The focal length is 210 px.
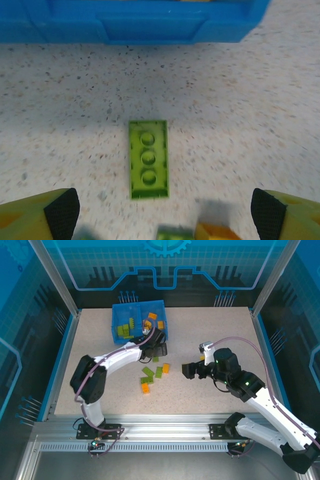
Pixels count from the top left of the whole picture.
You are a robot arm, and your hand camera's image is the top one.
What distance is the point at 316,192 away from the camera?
20.0cm

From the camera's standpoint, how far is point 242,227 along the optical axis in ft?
0.612

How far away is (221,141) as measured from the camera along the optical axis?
0.634 ft

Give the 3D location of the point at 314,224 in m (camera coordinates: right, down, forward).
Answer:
(0.047, 0.032, 0.062)

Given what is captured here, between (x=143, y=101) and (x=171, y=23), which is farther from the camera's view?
(x=143, y=101)

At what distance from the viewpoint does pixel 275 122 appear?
0.203 metres

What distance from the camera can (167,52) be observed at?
0.196m

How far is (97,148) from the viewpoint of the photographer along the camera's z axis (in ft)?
0.584

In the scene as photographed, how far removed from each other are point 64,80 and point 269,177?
20.6cm

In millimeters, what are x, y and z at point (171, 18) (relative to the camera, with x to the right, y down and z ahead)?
(8, -68, 140)

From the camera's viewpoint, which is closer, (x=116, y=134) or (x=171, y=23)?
(x=171, y=23)

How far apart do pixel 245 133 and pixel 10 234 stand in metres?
0.186

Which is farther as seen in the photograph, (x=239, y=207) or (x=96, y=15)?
(x=239, y=207)

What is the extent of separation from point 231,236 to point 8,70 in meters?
0.228

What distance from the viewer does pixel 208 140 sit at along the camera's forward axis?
0.192 m

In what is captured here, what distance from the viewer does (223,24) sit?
0.147 metres

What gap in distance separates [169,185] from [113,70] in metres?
0.110
